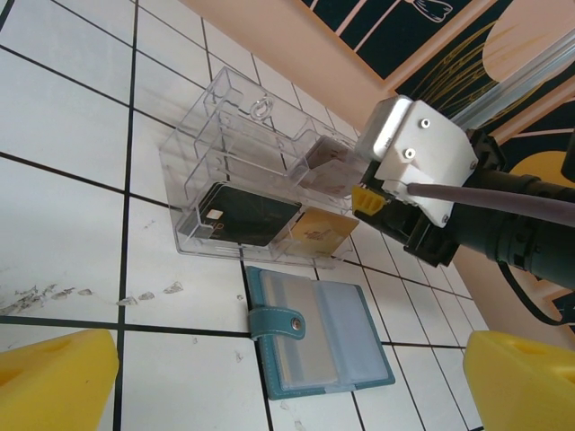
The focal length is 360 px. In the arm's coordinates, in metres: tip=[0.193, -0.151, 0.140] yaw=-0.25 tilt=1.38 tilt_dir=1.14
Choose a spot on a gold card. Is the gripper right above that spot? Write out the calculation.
Gold card: at (320, 231)
Where the gripper would land: below the image
Offset right in the image ≈ 0.125 m
Offset up in the image ≈ 0.203 m
Image right, in the arm's axes = (cos(yaw), sin(yaw)) = (cos(-0.25), sin(-0.25)) = (0.969, -0.247)
Image up, in the arm's axes = (-sin(yaw), cos(yaw)) = (0.247, 0.969)
Move = offset right × image right + offset up × image up = 0.125 × (0.969, -0.247) + 0.203 × (0.247, 0.969) = (0.171, 0.166) m
New position = tip + move = (0.193, -0.151) + (0.171, 0.166) = (0.364, 0.015) m
Distance to move = √(0.171² + 0.166²) = 0.238 m
Lined up (within 0.02 m)? 0.238 ≥ 0.02, so no
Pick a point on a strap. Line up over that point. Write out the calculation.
Strap: at (268, 321)
Where the gripper would land: below the image
Offset right in the image ≈ 0.084 m
Offset up in the image ≈ 0.097 m
Image right, in the arm's axes = (cos(yaw), sin(yaw)) = (cos(-0.25), sin(-0.25)) = (0.969, -0.247)
Image up, in the arm's axes = (-sin(yaw), cos(yaw)) = (0.247, 0.969)
Move = offset right × image right + offset up × image up = 0.084 × (0.969, -0.247) + 0.097 × (0.247, 0.969) = (0.105, 0.073) m
New position = tip + move = (0.193, -0.151) + (0.105, 0.073) = (0.298, -0.078) m
Distance to move = √(0.105² + 0.073²) = 0.128 m
Lined up before the move (within 0.02 m)? 0.128 ≥ 0.02, so no
